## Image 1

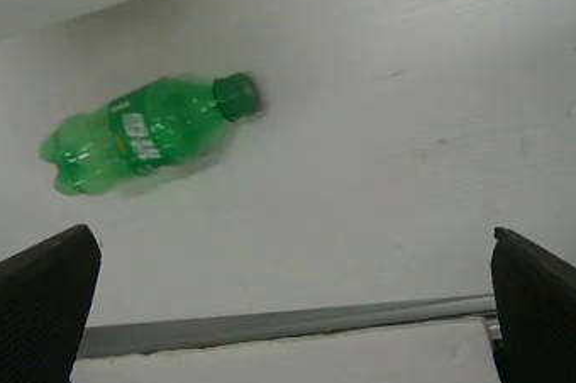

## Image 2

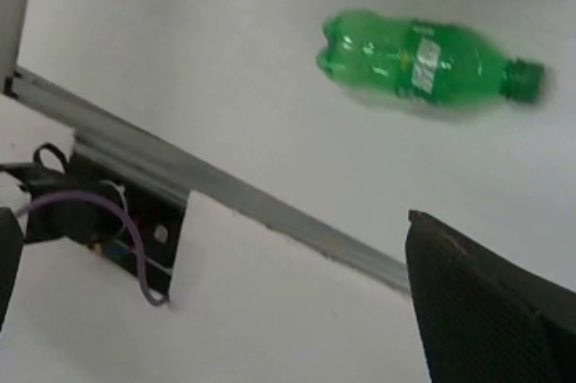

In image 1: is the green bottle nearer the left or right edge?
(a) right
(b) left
(b)
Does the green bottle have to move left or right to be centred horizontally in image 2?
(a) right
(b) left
(b)
